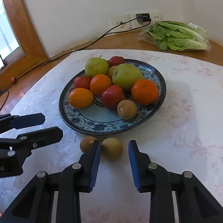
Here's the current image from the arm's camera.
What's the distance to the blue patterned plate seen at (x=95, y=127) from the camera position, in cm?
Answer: 15.2 centimeters
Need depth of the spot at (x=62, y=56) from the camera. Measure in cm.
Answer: 41.7 centimeters
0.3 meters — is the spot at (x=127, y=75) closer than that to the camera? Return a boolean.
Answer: True
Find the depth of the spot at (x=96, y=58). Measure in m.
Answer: 0.198 meters
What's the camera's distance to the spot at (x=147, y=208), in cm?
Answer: 8.7 centimeters
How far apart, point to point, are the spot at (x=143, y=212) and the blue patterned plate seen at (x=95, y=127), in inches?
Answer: 4.6 inches
